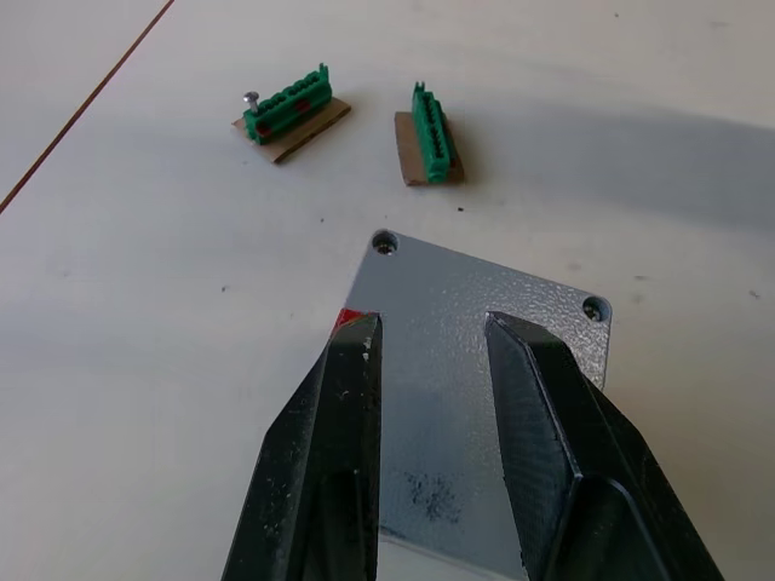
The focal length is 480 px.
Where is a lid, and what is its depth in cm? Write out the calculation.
Pixel: (436, 291)
Edges: (408, 540), (499, 265)
Apparent size = sqrt((499 - 408)^2 + (540 - 265)^2) = 290 px
True size ≈ 7.3 cm
Distance = focal length * true size / apparent size = 480 * 7.3 / 290 = 12.1 cm
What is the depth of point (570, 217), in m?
0.213
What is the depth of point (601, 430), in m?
0.064
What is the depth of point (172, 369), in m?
0.162
